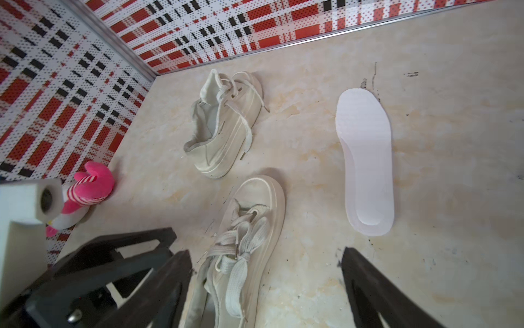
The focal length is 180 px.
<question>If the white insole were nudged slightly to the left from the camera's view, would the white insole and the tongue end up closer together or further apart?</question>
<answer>closer together</answer>
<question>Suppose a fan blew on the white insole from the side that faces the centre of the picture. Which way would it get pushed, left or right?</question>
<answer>right</answer>
